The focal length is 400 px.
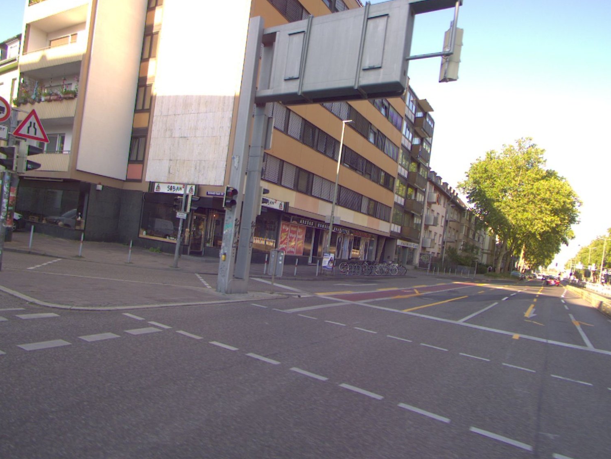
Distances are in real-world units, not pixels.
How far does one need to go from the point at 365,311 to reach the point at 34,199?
77.4 ft

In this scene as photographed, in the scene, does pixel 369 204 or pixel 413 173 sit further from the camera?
pixel 413 173

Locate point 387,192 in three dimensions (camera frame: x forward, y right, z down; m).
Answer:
(37.92, 7.58, -3.32)

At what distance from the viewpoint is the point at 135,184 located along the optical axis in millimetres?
22354

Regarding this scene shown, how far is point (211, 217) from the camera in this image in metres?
22.0

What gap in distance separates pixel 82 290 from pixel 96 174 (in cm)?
1476

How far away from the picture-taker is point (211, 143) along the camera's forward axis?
19.8 m

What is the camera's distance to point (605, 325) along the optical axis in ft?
51.2

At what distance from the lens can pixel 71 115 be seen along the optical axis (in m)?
20.6

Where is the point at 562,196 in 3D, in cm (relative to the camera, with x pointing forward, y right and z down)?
(5903, 3681, -454)

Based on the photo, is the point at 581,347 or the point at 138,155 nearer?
the point at 581,347

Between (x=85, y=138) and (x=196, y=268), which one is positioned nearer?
(x=196, y=268)

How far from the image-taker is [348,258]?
33.9 m

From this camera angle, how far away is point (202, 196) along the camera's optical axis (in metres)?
19.8

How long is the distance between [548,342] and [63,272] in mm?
13001

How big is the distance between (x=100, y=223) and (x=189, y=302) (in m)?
15.8

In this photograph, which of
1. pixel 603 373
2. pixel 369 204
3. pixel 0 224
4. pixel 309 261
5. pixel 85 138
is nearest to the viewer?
pixel 603 373

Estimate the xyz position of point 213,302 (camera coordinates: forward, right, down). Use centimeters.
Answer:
(931, -215, 164)

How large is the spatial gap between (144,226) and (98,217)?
258cm

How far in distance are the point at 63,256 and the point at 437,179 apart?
53936 mm

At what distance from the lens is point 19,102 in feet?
76.0

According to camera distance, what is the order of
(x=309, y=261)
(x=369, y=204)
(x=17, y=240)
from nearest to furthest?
1. (x=17, y=240)
2. (x=309, y=261)
3. (x=369, y=204)

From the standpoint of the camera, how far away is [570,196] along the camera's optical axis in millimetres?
59009
